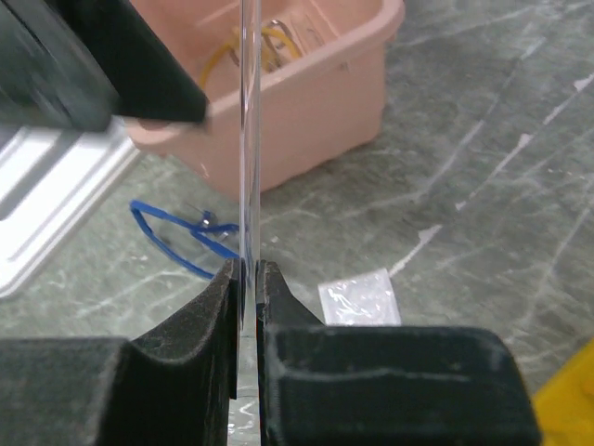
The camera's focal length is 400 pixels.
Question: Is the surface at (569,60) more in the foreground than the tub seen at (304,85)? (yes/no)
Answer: no

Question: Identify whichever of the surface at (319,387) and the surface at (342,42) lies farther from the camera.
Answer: The surface at (342,42), by depth.

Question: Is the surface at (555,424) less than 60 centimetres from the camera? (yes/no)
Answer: yes

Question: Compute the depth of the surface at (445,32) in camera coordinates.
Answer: Estimated at 43.7 centimetres.

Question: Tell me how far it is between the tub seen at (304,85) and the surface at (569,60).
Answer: I'd say 26.8 centimetres.

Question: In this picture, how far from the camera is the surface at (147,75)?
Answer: Approximately 15.8 centimetres.

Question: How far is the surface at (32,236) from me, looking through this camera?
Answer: Close to 45.3 centimetres.

